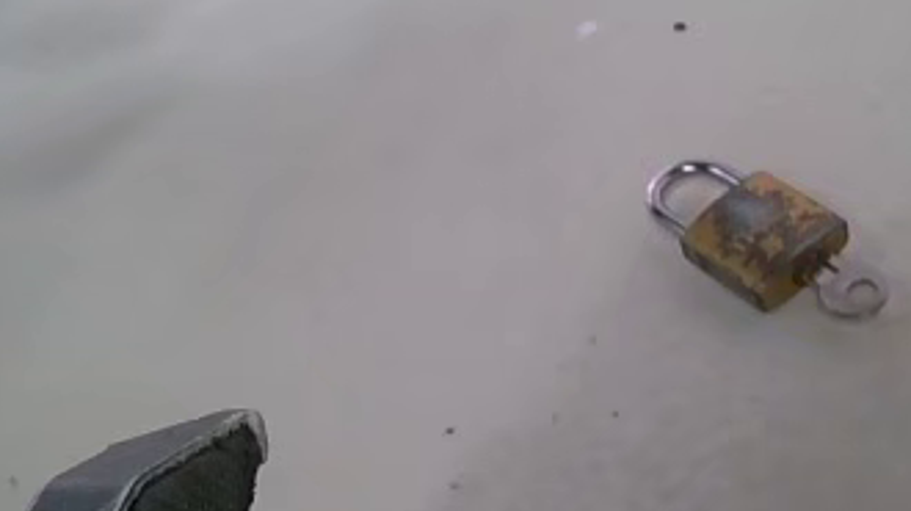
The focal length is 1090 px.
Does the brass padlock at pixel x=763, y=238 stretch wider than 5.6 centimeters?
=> No.
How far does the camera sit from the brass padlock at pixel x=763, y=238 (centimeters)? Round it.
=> Estimated at 21 centimeters.
